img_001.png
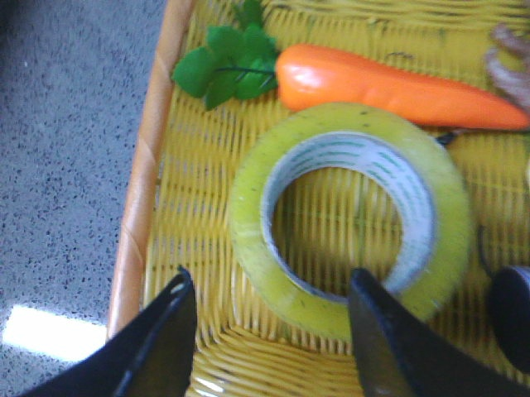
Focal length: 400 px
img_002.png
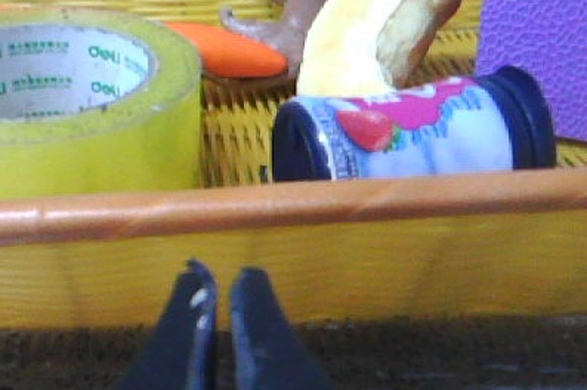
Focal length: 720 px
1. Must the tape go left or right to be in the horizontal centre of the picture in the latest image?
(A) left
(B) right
B
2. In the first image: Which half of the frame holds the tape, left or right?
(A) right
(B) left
A
